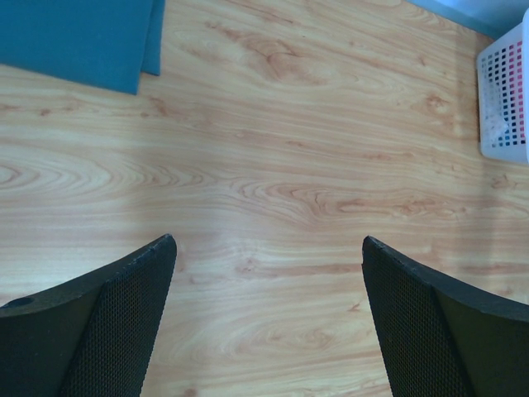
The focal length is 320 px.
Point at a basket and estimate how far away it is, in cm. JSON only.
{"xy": [502, 64], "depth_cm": 54.4}
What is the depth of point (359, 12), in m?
0.49
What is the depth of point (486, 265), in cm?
63.4
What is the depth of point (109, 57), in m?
0.32
